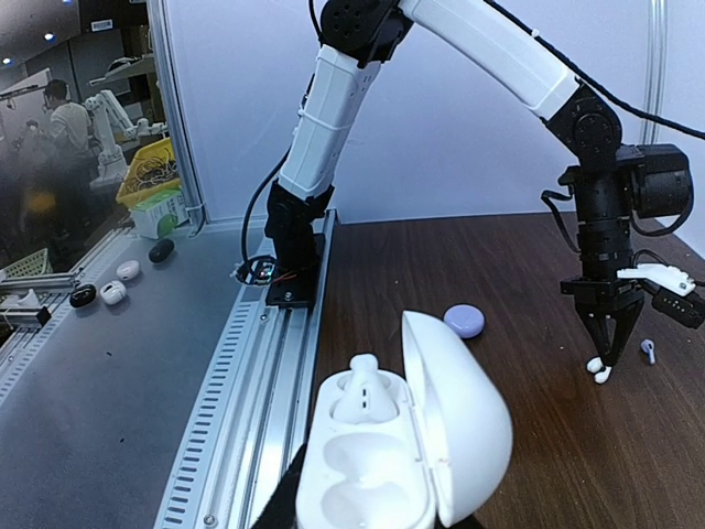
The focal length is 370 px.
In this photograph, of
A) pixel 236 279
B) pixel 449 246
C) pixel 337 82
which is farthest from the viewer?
pixel 449 246

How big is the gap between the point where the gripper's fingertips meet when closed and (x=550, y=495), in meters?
0.26

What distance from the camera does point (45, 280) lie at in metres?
0.58

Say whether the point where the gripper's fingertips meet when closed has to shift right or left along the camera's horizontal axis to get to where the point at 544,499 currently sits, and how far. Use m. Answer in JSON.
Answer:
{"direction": "right", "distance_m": 0.155}

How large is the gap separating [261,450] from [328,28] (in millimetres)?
414

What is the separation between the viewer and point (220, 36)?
0.57m

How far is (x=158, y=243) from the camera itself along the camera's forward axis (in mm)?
713

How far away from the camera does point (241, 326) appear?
470 millimetres

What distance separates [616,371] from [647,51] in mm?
701

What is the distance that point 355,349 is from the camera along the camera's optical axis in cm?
42.4

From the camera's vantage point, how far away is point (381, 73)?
0.61 m

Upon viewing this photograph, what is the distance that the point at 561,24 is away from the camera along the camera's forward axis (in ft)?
1.79

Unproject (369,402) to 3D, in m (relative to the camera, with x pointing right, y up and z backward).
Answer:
(0.003, -0.032, -0.080)

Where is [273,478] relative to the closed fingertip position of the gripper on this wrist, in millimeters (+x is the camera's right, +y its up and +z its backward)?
(-76, -137, -195)

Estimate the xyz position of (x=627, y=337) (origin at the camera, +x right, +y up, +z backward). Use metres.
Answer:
(0.276, -0.078, -0.309)

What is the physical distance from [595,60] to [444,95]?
0.34 m

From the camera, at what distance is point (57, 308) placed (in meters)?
0.53

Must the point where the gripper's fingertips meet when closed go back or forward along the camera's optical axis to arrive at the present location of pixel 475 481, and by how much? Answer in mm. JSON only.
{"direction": "back", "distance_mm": 31}

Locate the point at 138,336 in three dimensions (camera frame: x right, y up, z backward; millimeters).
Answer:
(-310, -105, -459)

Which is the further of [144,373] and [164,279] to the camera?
[164,279]

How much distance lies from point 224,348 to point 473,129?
57.2cm

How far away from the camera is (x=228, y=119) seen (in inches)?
25.77

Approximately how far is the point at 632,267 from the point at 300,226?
0.41m

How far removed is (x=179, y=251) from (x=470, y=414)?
0.70 meters

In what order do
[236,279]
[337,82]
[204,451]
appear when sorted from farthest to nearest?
[236,279], [337,82], [204,451]

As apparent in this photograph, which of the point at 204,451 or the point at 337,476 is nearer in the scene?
the point at 337,476
